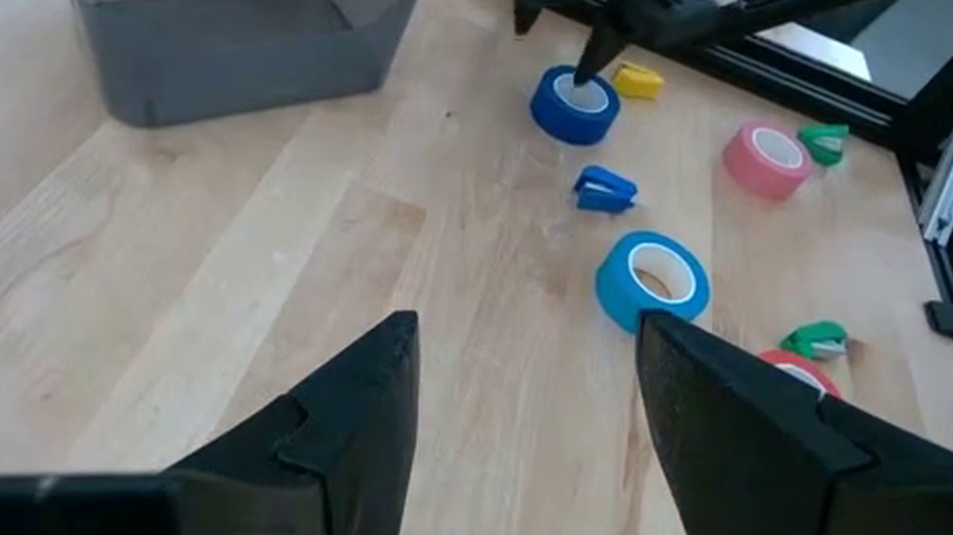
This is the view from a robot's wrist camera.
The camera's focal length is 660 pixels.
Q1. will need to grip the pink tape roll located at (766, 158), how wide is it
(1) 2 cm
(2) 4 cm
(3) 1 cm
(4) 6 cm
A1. 4

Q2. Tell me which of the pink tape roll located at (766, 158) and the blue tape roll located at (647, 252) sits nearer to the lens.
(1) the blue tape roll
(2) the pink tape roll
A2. 1

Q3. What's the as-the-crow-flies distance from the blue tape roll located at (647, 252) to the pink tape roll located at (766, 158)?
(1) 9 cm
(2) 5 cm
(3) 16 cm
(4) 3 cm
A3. 3

